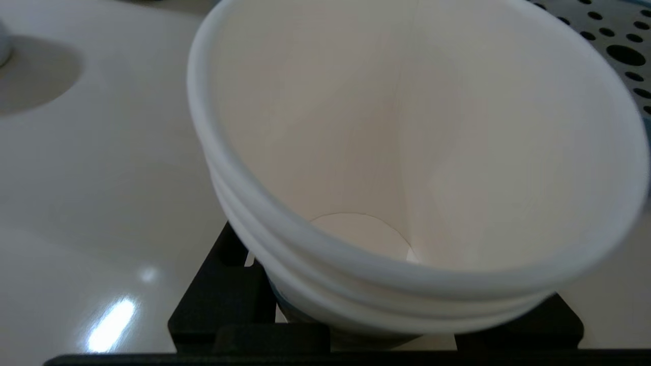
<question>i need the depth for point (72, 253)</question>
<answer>14.0 centimetres.</answer>
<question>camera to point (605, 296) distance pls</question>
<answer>13.7 centimetres.</answer>
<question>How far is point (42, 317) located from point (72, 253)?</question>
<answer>2.6 centimetres.</answer>
